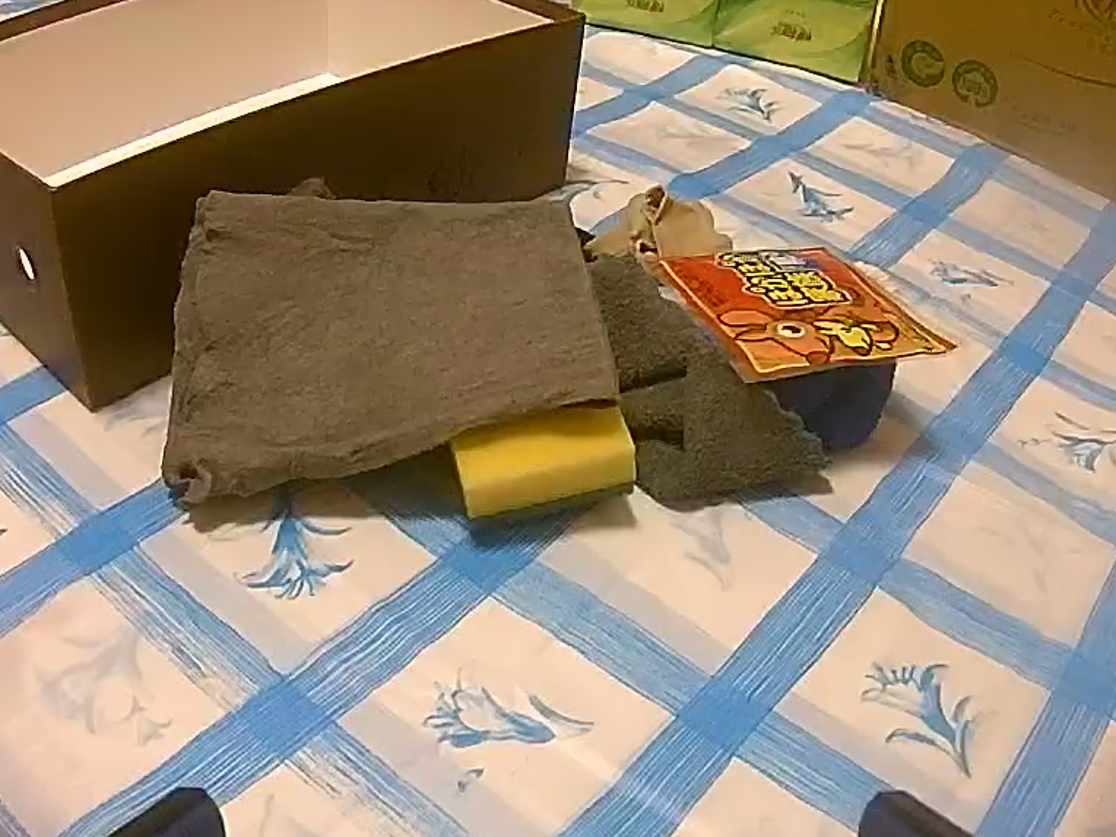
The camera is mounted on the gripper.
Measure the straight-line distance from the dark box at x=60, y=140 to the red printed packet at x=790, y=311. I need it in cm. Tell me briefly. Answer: Somewhere around 47.4 cm.
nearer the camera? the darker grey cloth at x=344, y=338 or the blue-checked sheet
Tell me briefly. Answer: The blue-checked sheet.
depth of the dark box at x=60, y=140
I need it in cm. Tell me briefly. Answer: About 62.6 cm from the camera.
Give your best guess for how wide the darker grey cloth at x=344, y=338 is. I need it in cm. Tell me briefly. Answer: Roughly 18.4 cm.
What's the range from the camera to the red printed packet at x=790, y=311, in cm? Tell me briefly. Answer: 49.3 cm.
